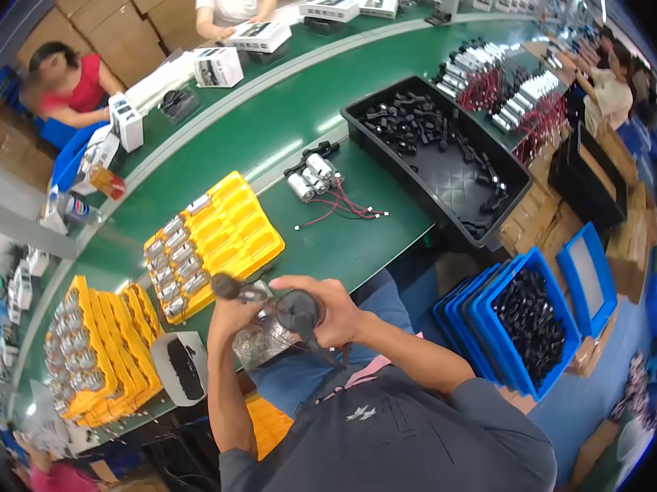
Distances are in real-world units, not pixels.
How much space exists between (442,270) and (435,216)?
82.6 centimetres

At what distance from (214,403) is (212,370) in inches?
2.32

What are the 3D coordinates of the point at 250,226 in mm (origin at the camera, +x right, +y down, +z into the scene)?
(-165, -43, 518)

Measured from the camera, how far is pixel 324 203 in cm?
53.1

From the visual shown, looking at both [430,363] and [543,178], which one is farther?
[543,178]

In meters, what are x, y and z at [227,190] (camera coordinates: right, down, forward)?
(-0.236, -0.132, 0.548)

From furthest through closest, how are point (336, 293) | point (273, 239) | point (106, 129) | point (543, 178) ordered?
point (543, 178) → point (106, 129) → point (273, 239) → point (336, 293)

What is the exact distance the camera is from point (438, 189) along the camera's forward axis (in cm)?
144.9

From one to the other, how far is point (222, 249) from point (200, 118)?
47.7cm

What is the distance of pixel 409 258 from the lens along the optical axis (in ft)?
4.287

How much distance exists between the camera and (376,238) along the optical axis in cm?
51.5

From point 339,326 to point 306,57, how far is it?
84.7 centimetres

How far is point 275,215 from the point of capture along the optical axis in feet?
1.761

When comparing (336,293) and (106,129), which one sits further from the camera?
(106,129)

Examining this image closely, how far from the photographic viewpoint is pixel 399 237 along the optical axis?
51.0cm

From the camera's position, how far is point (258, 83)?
2.222 ft

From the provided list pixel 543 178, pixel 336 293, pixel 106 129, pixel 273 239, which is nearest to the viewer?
pixel 336 293

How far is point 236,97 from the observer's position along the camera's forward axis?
26.20 inches

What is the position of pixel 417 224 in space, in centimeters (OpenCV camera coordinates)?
(18.8, -4.6, 51.1)

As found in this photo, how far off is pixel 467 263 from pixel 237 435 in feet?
3.770

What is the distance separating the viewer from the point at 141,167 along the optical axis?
2.028ft

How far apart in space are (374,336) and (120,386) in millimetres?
455

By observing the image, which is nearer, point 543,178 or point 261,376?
point 261,376
